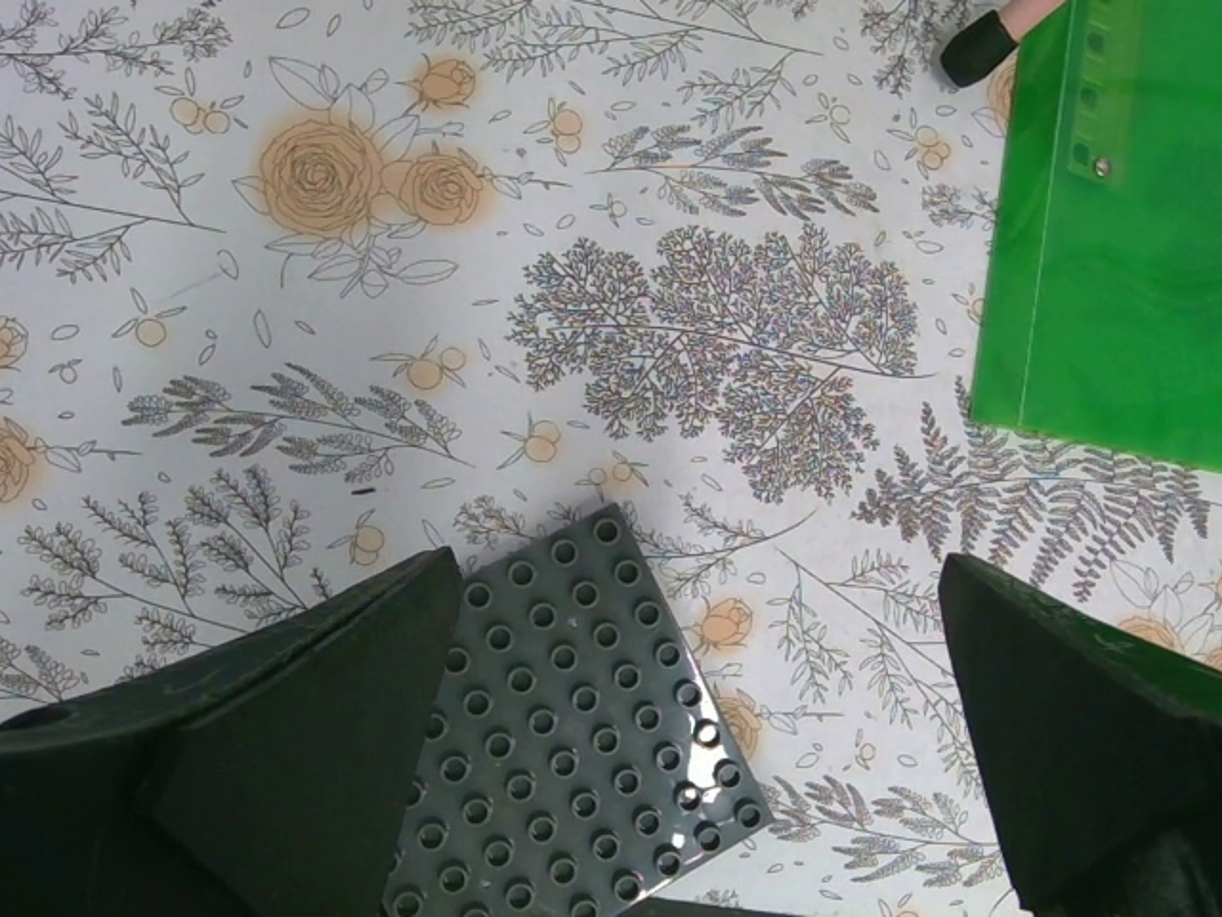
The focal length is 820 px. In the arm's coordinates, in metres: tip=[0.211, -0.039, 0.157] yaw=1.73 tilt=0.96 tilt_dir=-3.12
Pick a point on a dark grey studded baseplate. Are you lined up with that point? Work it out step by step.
Dark grey studded baseplate: pixel (583, 788)
Where the gripper would land if it went straight down: (625, 550)
Offset right in the image ≈ -0.013 m
Offset up in the image ≈ -0.081 m
Image right, in the arm's axes = (cos(yaw), sin(yaw)) = (cos(1.73), sin(1.73)) = (-0.159, 0.987)
Image up, in the arm's axes = (-sin(yaw), cos(yaw)) = (-0.987, -0.159)
Move = offset right · image right + offset up · image up = -0.013 · (-0.159, 0.987) + (-0.081) · (-0.987, -0.159) = (0.082, 0.000) m
Target = tip + move = (0.211, -0.039) + (0.082, 0.000) = (0.293, -0.039) m
Distance to move = √(0.082² + 0.000²) = 0.082 m
Lined up (within 0.02 m)? 0.082 ≥ 0.02, so no
